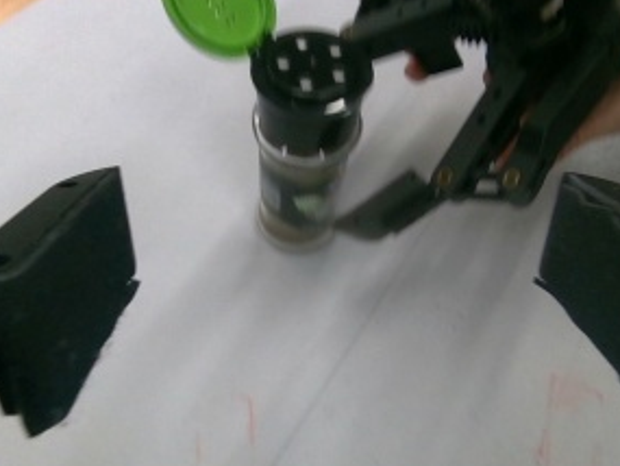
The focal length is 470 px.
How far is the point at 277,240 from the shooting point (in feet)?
0.770

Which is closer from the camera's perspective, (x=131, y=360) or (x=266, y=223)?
(x=131, y=360)

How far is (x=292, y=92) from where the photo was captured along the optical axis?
15.0 cm

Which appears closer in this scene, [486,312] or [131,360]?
[131,360]

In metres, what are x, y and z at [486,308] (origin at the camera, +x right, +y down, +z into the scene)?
(0.087, 0.037, 0.232)

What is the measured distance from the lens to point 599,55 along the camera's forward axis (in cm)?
14.6

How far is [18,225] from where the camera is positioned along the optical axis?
73 millimetres

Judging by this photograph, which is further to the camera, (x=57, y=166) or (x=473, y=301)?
(x=57, y=166)

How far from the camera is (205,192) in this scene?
25.2 cm

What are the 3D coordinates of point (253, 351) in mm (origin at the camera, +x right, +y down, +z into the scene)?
(-26, 54, 213)

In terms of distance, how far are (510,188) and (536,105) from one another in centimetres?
3.0

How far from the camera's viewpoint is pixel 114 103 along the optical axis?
276 mm

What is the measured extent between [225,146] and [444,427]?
0.596 feet

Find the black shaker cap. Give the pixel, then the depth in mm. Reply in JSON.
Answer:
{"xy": [310, 79], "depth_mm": 153}

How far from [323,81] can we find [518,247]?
15.4 cm

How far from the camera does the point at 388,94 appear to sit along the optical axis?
0.296 metres

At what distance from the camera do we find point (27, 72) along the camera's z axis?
0.282m

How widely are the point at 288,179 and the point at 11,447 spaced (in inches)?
6.10
